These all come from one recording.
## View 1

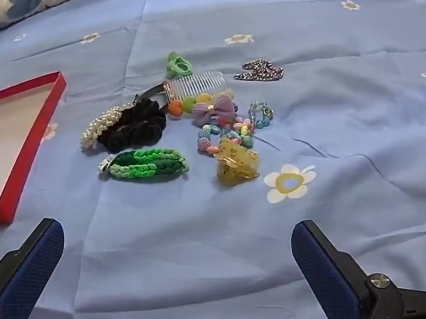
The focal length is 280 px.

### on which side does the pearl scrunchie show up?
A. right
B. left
B. left

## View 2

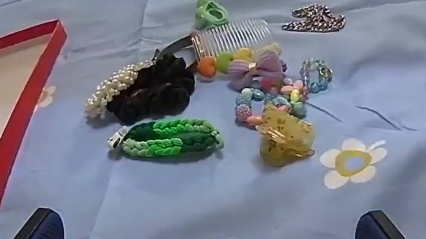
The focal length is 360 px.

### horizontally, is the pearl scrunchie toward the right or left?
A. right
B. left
B. left

